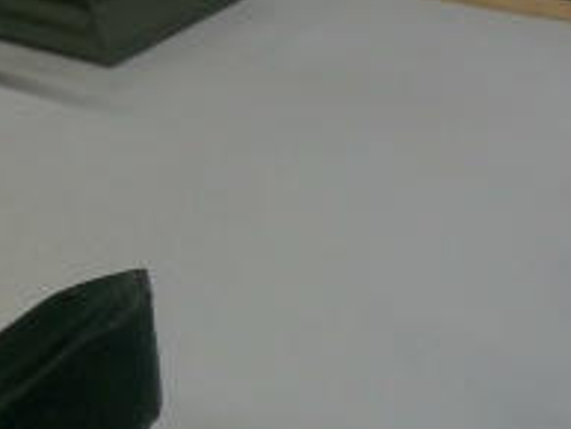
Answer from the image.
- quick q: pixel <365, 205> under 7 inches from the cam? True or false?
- False.
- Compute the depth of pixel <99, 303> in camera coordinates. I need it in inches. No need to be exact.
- 3 inches.
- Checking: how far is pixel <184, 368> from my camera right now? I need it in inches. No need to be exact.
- 8 inches.
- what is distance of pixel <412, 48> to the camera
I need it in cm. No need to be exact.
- 37 centimeters.
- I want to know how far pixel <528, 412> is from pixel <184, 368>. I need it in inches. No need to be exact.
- 4 inches.
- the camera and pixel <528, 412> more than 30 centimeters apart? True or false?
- False.
